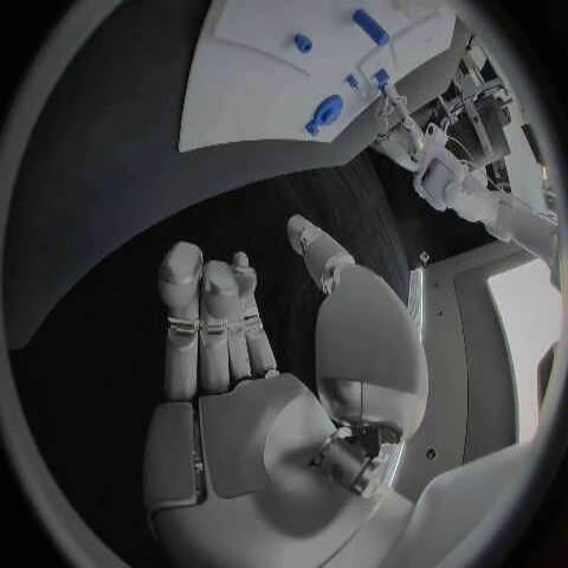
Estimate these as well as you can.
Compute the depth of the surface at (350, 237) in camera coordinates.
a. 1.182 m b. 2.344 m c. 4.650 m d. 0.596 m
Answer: a
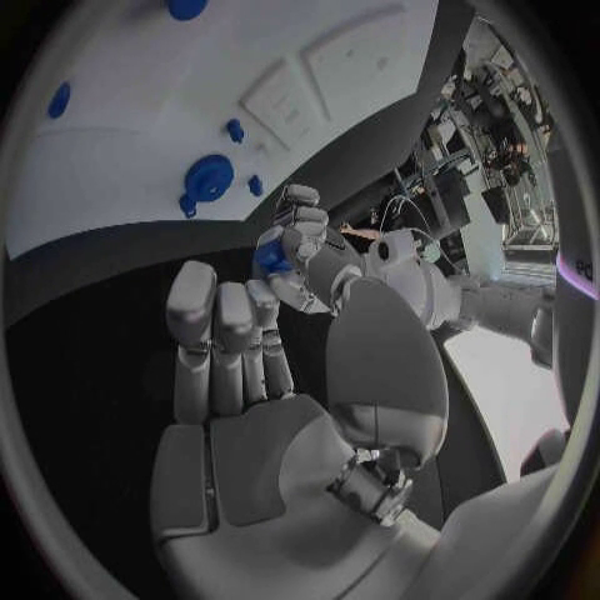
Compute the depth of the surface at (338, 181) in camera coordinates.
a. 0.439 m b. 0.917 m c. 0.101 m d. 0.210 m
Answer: a
